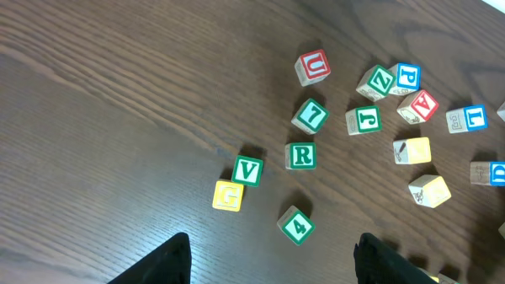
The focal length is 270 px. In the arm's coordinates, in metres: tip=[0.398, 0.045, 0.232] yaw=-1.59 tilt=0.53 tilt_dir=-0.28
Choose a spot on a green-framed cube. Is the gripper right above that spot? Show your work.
Green-framed cube: pixel (249, 165)
Spot straight below the gripper: (240, 192)
Error right in the image: about 0.008 m
Error up in the image: about 0.030 m
Image right, in the arm's axes = (cos(yaw), sin(yaw)) = (cos(-1.59), sin(-1.59)) = (-0.019, -1.000)
Image up, in the arm's axes = (-sin(yaw), cos(yaw)) = (1.000, -0.019)
Move = error right * image right + error up * image up = 0.008 * (-0.019, -1.000) + 0.030 * (1.000, -0.019) = (0.030, -0.009) m
New position = tip + move = (0.398, 0.045) + (0.030, -0.009) = (0.428, 0.036) m
Distance to move = sqrt(0.030^2 + (-0.009)^2) = 0.031 m
Lined up (within 0.02 m)? 0.031 >= 0.02, so no
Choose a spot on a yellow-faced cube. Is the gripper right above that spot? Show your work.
Yellow-faced cube: pixel (227, 196)
Spot straight below the gripper: (240, 192)
Error right in the image: about -0.015 m
Error up in the image: about -0.004 m
Image right, in the arm's axes = (cos(yaw), sin(yaw)) = (cos(-1.59), sin(-1.59)) = (-0.019, -1.000)
Image up, in the arm's axes = (-sin(yaw), cos(yaw)) = (1.000, -0.019)
Move = error right * image right + error up * image up = -0.015 * (-0.019, -1.000) + (-0.004) * (1.000, -0.019) = (-0.004, 0.015) m
New position = tip + move = (0.398, 0.045) + (-0.004, 0.015) = (0.394, 0.060) m
Distance to move = sqrt((-0.004)^2 + 0.015^2) = 0.016 m
Lined up (within 0.02 m)? 0.016 < 0.02, so yes
